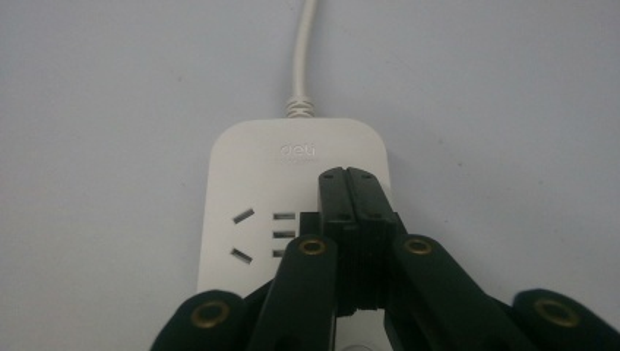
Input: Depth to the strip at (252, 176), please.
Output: 12.1 cm
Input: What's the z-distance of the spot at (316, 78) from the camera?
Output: 17.6 cm
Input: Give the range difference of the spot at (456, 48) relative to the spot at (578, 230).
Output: 4.0 cm
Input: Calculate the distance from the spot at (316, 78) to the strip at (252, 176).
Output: 8.1 cm
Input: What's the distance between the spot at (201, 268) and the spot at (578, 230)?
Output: 16.6 cm
